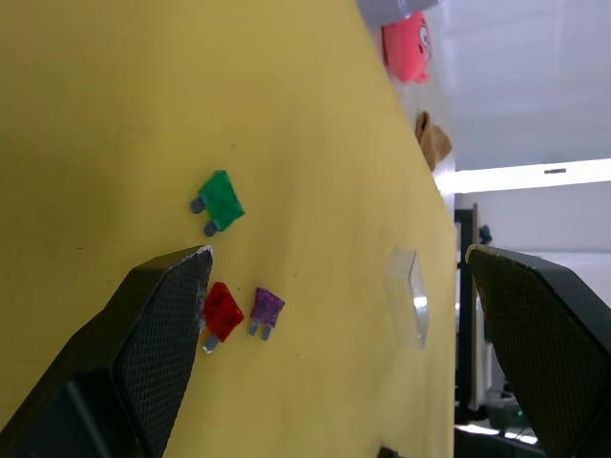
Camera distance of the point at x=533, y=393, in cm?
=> 7.1 cm
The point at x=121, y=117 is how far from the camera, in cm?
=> 10.7 cm
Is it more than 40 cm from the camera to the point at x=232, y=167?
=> no
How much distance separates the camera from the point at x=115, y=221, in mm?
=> 103 mm
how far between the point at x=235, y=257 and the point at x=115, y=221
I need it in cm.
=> 5.3 cm
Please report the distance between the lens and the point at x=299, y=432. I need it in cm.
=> 18.1 cm
